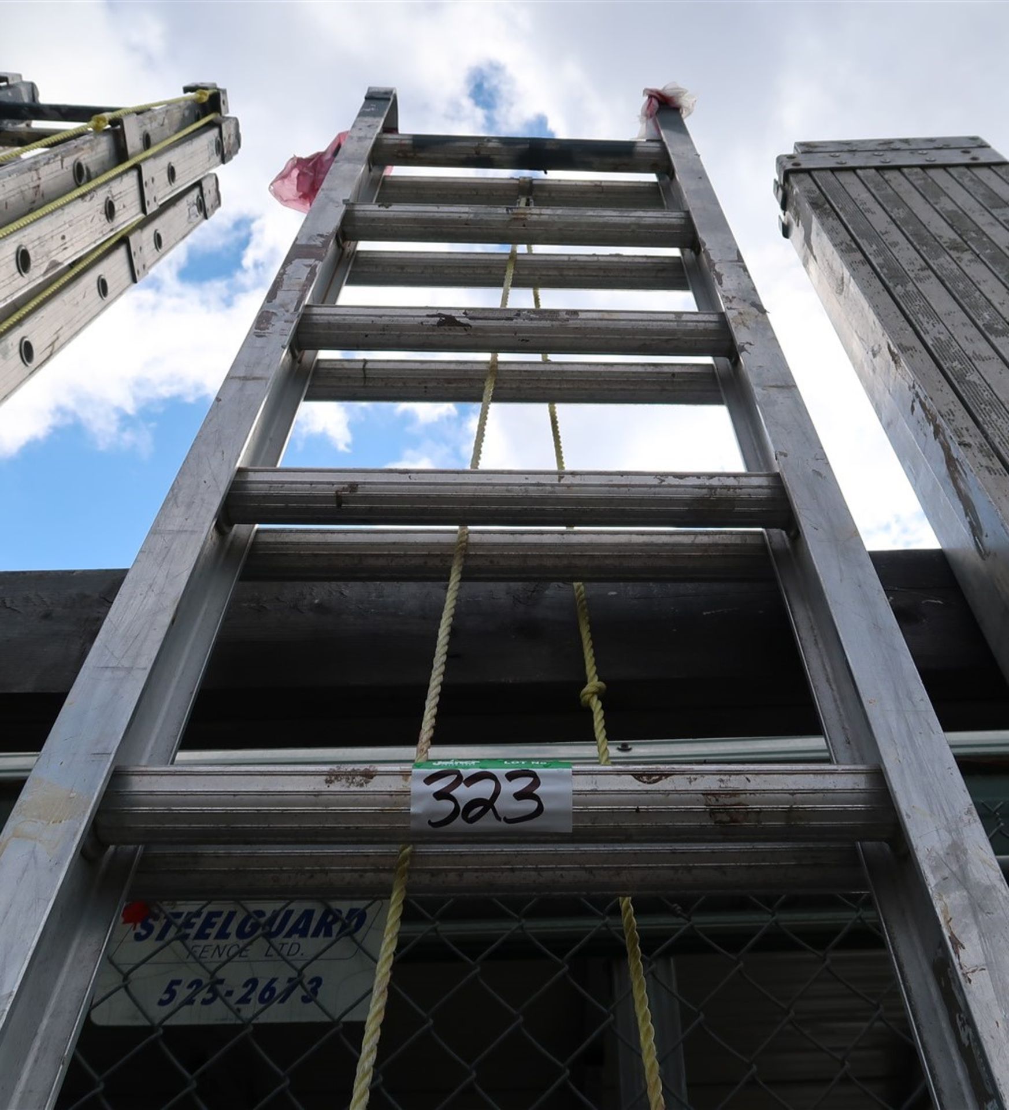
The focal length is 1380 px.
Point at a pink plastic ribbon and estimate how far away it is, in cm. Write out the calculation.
Location: (305, 177)
Opposite edges: (279, 201), (349, 131)
Span in pixels = √((349 - 279)² + (201 - 131)²) = 99 px
Real span ≈ 12.1 cm
Depth = focal length · real span / span in pixels = 1380 · 12.1 / 99 = 168.7 cm
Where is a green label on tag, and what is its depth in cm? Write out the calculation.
Location: (492, 763)
Opposite edges: (414, 763), (570, 763)
Span in pixels = 570 - 414 = 156 px
Real span ≈ 7.8 cm
Depth = focal length · real span / span in pixels = 1380 · 7.8 / 156 = 69.0 cm
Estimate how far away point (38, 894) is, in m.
0.636
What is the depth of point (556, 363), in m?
1.078
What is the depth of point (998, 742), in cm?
113.8
